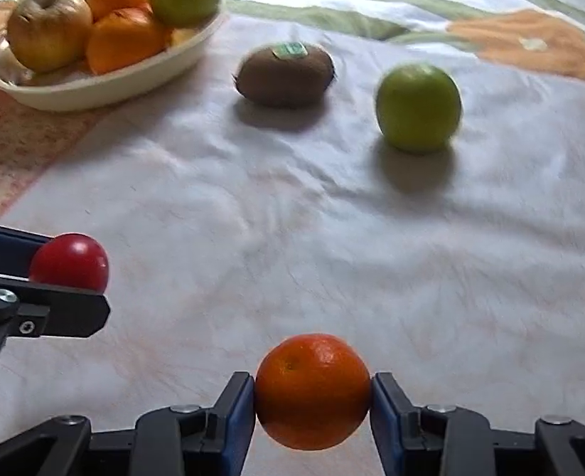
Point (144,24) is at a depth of 34cm.
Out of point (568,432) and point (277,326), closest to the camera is point (568,432).
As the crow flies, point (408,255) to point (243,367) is 10cm.
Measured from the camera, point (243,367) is 22cm away.
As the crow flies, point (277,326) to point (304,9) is 78cm.
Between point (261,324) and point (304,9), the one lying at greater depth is point (304,9).
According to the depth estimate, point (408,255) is 26cm from the camera.
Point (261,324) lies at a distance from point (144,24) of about 24cm.
